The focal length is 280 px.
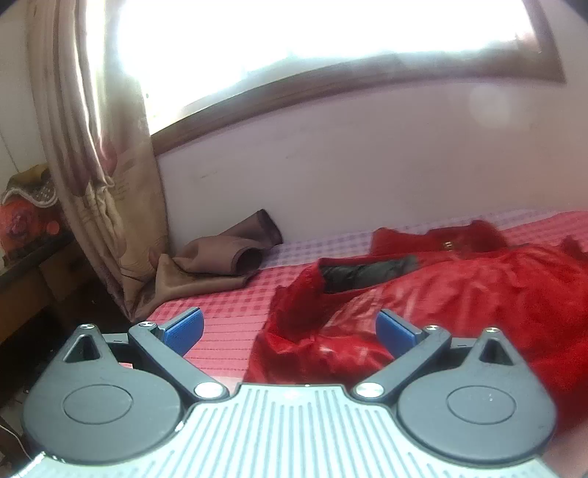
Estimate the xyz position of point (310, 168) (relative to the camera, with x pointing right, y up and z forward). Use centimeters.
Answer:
(4.8, 17.9, 59.7)

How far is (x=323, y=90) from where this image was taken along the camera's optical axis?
0.51 m

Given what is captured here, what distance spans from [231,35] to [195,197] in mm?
482

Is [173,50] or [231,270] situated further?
[173,50]

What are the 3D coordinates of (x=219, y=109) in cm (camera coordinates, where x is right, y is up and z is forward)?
(-16.8, 33.7, 59.1)

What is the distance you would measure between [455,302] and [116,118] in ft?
2.83

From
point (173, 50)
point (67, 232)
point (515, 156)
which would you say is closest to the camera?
point (515, 156)

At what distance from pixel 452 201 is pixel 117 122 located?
35.20 inches

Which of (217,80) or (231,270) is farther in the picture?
(217,80)

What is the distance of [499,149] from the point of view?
43.6 centimetres

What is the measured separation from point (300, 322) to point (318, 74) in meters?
0.50

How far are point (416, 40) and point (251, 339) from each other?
0.69 meters

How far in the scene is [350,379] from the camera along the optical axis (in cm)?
18.9

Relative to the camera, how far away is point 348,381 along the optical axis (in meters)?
0.19

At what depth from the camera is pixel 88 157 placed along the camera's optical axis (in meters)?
0.57

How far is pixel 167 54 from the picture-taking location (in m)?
0.65

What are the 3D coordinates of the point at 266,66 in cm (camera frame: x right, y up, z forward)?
(-5.7, 47.1, 59.7)

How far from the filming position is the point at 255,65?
608 mm

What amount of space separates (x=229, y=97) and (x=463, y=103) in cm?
53.0

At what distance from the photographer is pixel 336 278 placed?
0.955ft

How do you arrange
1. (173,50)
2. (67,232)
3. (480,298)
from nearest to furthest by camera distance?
1. (480,298)
2. (173,50)
3. (67,232)

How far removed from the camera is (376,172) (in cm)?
55.6

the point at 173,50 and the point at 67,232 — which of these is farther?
the point at 67,232
